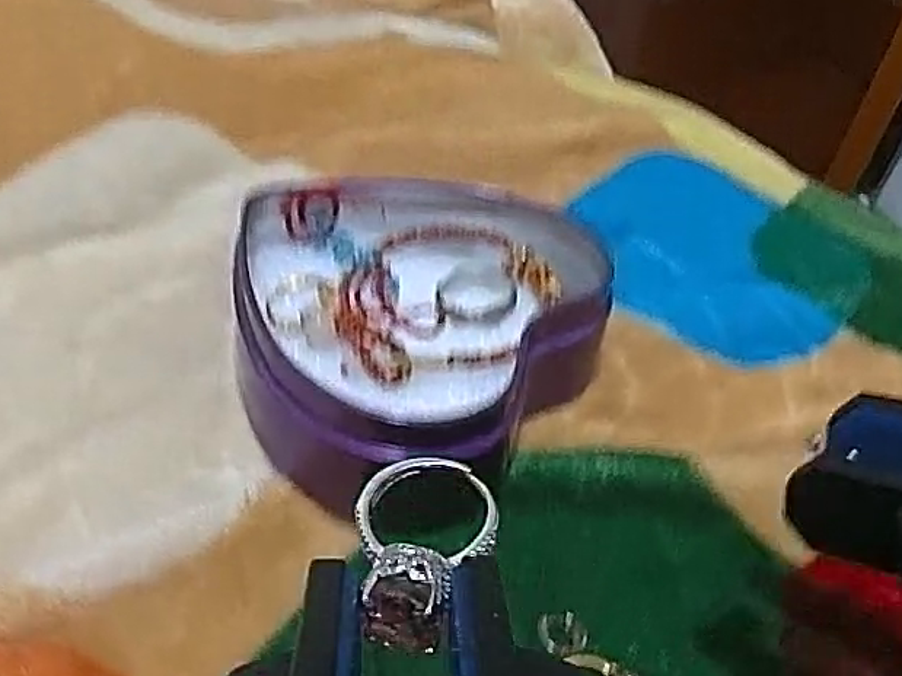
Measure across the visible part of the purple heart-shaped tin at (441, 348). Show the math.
Real size ≈ 9.3 cm
Edge pixels: (235, 348), (601, 348)
Size in the image = 601 − 235 = 366 px
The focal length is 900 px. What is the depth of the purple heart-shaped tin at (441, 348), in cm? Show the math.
Depth = focal length × real size / size in the image = 900 × 9.3 / 366 = 22.9 cm
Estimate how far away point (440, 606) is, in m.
0.12
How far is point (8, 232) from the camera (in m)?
0.26
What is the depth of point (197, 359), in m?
0.24
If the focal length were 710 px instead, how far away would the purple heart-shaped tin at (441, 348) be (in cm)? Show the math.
Depth = focal length × real size / size in the image = 710 × 9.3 / 366 = 18.0 cm
